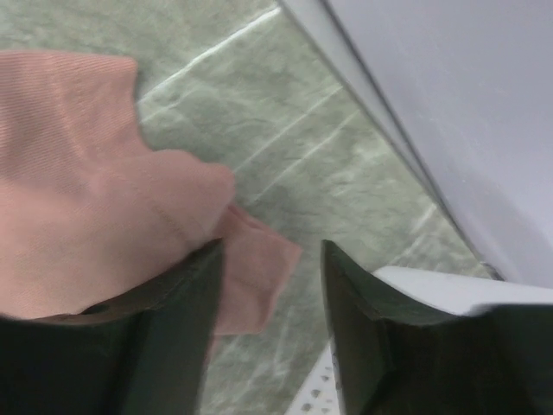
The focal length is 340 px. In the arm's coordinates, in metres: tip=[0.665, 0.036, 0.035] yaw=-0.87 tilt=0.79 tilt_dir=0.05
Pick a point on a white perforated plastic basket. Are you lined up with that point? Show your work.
White perforated plastic basket: pixel (315, 398)
Where the gripper would land if lowered straight down: (262, 241)
Error right in the picture: about 0.037 m
Error up in the picture: about -0.114 m
Picture right, in the arm's axes = (cos(yaw), sin(yaw)) = (cos(-0.87), sin(-0.87)) = (0.645, -0.764)
Picture up, in the arm's axes = (-sin(yaw), cos(yaw)) = (0.764, 0.645)
Move = error right * picture right + error up * picture up = 0.037 * (0.645, -0.764) + (-0.114) * (0.764, 0.645) = (-0.063, -0.102) m
Target = tip + move = (0.665, 0.036) + (-0.063, -0.102) = (0.602, -0.066) m
Distance to move = sqrt((-0.063)^2 + (-0.102)^2) = 0.120 m
Lined up (within 0.02 m)? 0.120 >= 0.02, so no
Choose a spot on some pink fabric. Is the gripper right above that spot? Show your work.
Pink fabric: pixel (102, 211)
Where the gripper would land if lowered straight down: (262, 241)
Error right in the picture: about -0.063 m
Error up in the picture: about 0.026 m
Picture right, in the arm's axes = (cos(yaw), sin(yaw)) = (cos(-0.87), sin(-0.87)) = (0.645, -0.764)
Picture up, in the arm's axes = (-sin(yaw), cos(yaw)) = (0.764, 0.645)
Move = error right * picture right + error up * picture up = -0.063 * (0.645, -0.764) + 0.026 * (0.764, 0.645) = (-0.021, 0.065) m
Target = tip + move = (0.665, 0.036) + (-0.021, 0.065) = (0.644, 0.101) m
Distance to move = sqrt((-0.021)^2 + 0.065^2) = 0.068 m
Lined up (within 0.02 m)? 0.068 >= 0.02, so no
